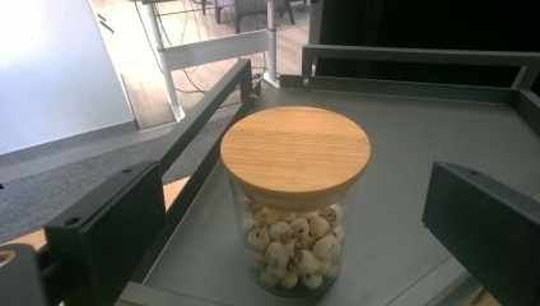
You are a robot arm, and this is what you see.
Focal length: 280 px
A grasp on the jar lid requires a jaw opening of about 6.1 cm.
